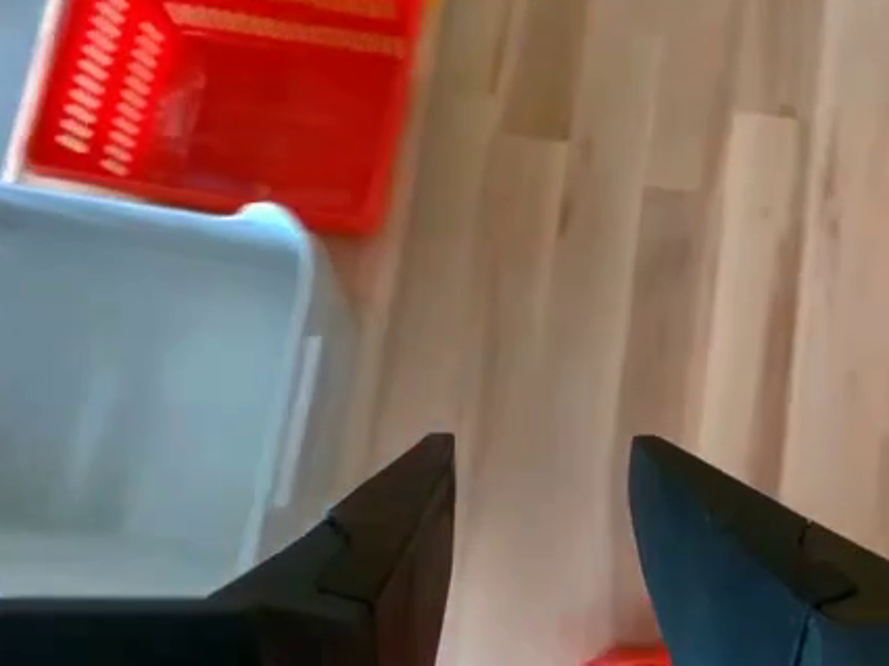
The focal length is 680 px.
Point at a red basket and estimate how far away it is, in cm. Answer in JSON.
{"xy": [226, 86], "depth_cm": 35.5}
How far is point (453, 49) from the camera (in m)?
0.39
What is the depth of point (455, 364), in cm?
36.2
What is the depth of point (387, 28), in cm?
32.3
